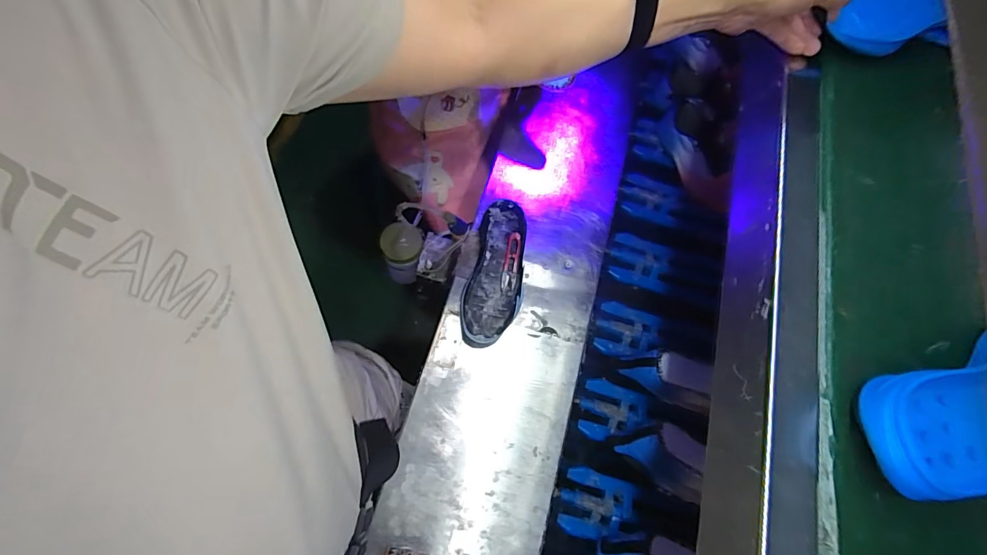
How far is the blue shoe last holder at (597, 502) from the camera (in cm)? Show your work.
Opposite edges: (556, 493), (637, 493)
Physical size ≈ 12.4 cm
Size in pixels = 637 - 556 = 81 px
Focal length ≈ 440 px
Distance from the camera = focal length × physical size / size in pixels = 440 × 12.4 / 81 = 67.4 cm
